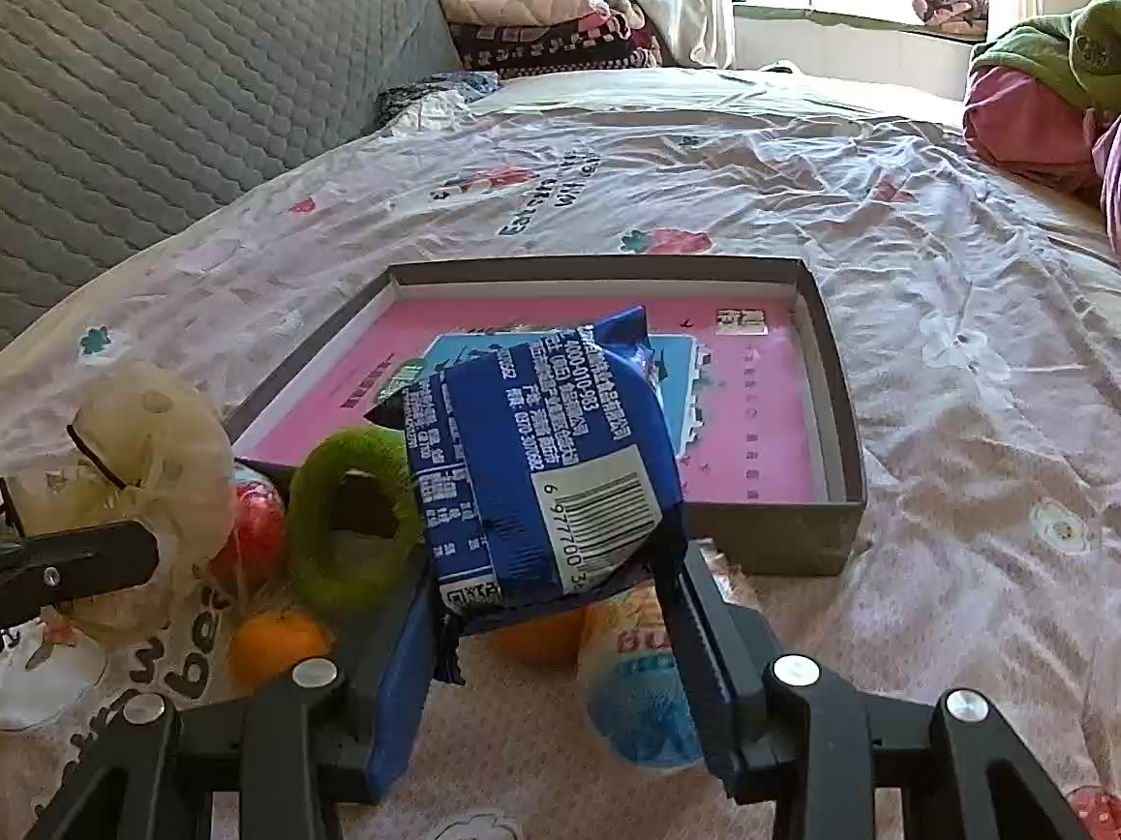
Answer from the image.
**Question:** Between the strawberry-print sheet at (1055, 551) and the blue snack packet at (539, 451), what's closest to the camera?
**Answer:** the blue snack packet

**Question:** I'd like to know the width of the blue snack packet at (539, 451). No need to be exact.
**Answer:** approx. 2 inches

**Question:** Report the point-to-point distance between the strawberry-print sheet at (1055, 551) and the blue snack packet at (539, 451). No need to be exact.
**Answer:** approx. 9 inches

